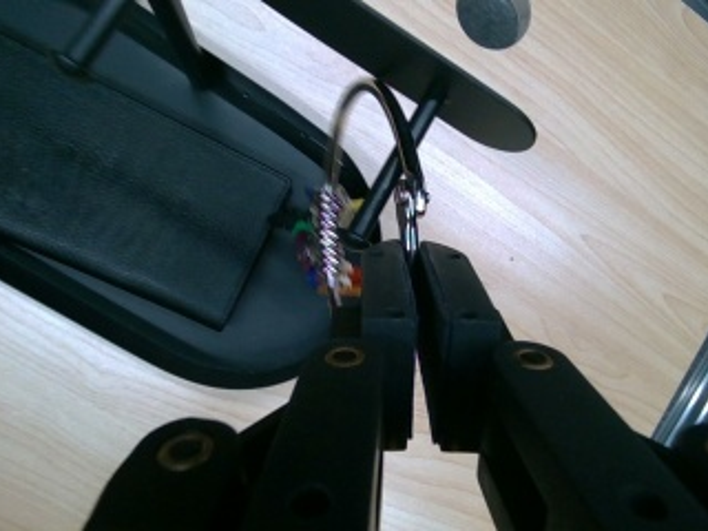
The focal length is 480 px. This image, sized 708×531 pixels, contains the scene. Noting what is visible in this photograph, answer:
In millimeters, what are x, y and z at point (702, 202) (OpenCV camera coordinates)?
(245, -44, 327)

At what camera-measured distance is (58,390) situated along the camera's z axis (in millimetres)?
277

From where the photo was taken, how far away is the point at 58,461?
279 millimetres

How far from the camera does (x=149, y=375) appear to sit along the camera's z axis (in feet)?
0.930

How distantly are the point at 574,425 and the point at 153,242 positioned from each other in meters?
0.267

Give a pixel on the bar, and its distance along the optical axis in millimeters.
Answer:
(423, 67), 106 millimeters

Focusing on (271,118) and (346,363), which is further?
(271,118)

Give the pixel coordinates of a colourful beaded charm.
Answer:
(330,248)

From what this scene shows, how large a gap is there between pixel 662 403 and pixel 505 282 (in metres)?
0.149

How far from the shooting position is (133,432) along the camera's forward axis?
28.4 cm

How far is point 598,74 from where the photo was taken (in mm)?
312

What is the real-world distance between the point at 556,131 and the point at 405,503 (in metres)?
0.261

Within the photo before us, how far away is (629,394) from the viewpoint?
1.070 ft

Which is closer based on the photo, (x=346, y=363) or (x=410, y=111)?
(x=346, y=363)

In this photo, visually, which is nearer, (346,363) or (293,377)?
(346,363)

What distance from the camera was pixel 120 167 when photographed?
276 millimetres

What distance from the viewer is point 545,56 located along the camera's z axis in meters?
0.307

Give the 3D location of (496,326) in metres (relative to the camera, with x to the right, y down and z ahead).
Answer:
(0.023, 0.010, 0.077)

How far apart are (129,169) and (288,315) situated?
123mm

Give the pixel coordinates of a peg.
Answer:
(397, 167)
